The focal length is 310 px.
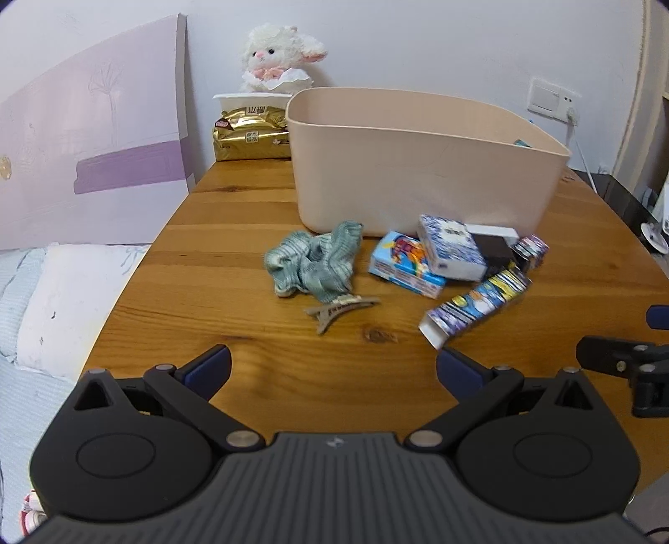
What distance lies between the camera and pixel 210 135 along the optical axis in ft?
2.121

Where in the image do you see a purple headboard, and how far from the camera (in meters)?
(92, 138), 0.533 meters

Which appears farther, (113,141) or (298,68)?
(113,141)

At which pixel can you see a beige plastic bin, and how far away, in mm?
[418,168], 254 mm

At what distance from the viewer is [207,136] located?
0.648 metres

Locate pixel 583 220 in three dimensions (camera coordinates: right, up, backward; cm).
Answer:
(38.7, 8.3, -37.1)

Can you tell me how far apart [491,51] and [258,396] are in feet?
2.487

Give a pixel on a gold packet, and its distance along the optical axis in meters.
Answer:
(251, 134), 0.440 meters

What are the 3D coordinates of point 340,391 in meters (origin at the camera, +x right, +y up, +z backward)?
(0.003, -0.078, -0.196)

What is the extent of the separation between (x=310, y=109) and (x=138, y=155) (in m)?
0.458

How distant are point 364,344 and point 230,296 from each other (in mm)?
120

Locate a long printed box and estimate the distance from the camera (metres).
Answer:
(477,308), 0.217 metres

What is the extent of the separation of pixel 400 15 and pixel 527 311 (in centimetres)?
60.4

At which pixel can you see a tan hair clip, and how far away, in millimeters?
(339, 310), 235 millimeters

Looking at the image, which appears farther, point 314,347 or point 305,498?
point 314,347

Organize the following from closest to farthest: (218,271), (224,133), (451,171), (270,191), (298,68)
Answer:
(451,171) < (218,271) < (270,191) < (224,133) < (298,68)

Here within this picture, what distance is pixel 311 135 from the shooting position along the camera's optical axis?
238 millimetres

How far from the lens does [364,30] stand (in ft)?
1.628

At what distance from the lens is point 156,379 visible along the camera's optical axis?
0.082m

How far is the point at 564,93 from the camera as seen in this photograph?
0.521 metres

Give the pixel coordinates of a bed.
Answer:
(63, 293)

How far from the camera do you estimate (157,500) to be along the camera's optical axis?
0.037 meters

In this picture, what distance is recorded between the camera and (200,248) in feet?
0.995
